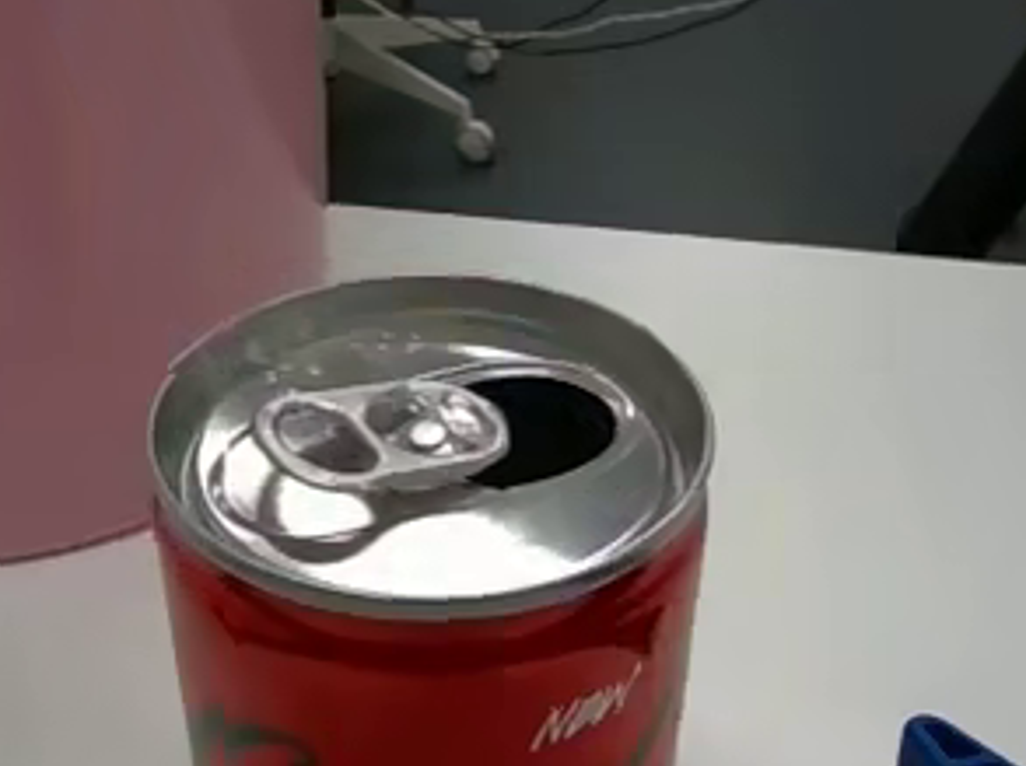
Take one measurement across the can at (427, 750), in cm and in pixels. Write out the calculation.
Physical span ≈ 4.7 cm
Endpoints: (190, 750), (674, 750)
Span in the image = 674 − 190 = 484 px
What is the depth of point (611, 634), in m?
0.12
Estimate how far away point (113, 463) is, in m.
0.26
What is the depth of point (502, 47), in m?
2.86
